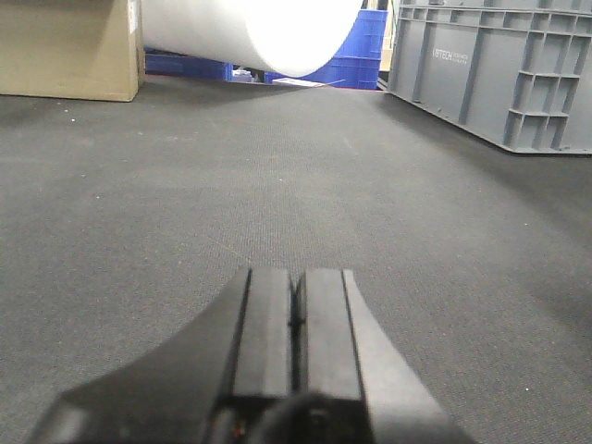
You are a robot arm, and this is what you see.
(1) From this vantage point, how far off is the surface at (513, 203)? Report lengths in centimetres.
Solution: Roughly 58.0cm from the viewpoint.
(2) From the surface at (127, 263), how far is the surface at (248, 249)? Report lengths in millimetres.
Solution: Just about 105mm.
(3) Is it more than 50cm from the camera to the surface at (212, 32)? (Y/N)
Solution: Y.
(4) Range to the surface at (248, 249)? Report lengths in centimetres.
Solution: Maybe 42.2cm.
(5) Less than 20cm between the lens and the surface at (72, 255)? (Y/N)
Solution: N.
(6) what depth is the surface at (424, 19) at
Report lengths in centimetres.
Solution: Its depth is about 103.2cm.
